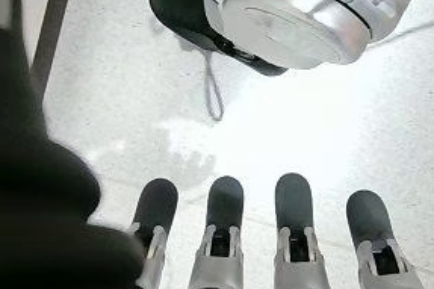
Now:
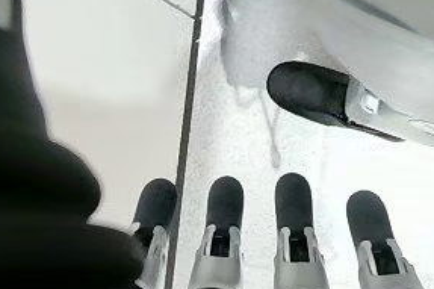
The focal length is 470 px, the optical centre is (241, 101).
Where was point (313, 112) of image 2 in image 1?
[193, 33]
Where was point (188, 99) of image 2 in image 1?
out of view
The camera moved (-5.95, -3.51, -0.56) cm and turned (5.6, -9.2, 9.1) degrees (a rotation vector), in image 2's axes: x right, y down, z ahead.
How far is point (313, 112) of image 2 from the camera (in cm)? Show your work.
In image 1: (193, 33)
Lens distortion: small
With the camera's turn undone = (193, 33) rotated by (-5.6, 9.2, -9.1) degrees = (262, 82)
Disparity in x = 262 - 313 = -51 px
Pixels from centre = 262 - 241 = 21 px
Depth = (focal length × move right - pixels from centre × move ahead) / disparity = (470 × (-5.95) - 21 × (-0.56)) / (-51) = (-2796.5 - (-11.76)) / (-51) = -2784.74 / (-51) = 54.6 cm
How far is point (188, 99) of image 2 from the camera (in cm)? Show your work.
In image 1: out of view, so can't triangulate
Depth ≈ 56.5 cm
